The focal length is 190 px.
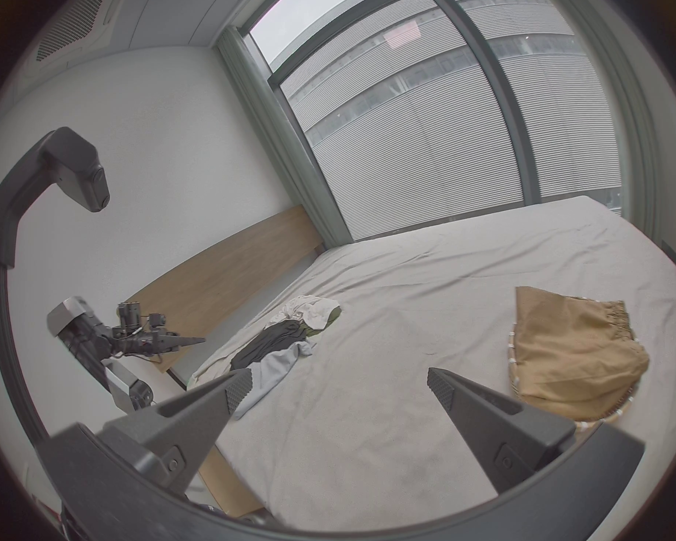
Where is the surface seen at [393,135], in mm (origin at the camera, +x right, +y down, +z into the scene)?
(370, -908, 1098)

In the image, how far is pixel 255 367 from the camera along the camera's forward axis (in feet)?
1.932

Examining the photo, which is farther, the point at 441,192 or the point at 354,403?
the point at 441,192

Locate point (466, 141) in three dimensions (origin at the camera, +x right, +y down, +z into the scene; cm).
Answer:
(78.8, -79.7, 89.3)

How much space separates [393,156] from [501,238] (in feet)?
2.920

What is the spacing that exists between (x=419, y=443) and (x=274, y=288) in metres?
1.251

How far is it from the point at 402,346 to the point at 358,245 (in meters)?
1.059

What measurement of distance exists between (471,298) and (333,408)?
1.545 feet

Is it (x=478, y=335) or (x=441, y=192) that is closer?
(x=478, y=335)

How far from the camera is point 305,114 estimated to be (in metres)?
1.288

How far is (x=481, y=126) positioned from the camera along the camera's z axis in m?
0.799

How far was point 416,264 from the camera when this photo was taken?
0.794m

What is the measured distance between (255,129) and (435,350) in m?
1.945

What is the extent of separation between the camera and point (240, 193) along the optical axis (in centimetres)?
124.3

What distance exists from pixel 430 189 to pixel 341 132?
2.544ft

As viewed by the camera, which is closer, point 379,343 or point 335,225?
point 379,343

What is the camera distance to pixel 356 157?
130.1 cm

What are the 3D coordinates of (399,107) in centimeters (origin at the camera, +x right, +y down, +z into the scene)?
(40.0, -105.8, 97.6)

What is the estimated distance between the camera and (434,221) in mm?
1243

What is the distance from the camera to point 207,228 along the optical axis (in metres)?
1.039

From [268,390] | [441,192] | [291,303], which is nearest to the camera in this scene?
[268,390]

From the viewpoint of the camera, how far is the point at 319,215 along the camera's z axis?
1.563 metres

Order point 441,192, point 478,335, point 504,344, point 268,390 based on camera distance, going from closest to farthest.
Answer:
1. point 504,344
2. point 478,335
3. point 268,390
4. point 441,192
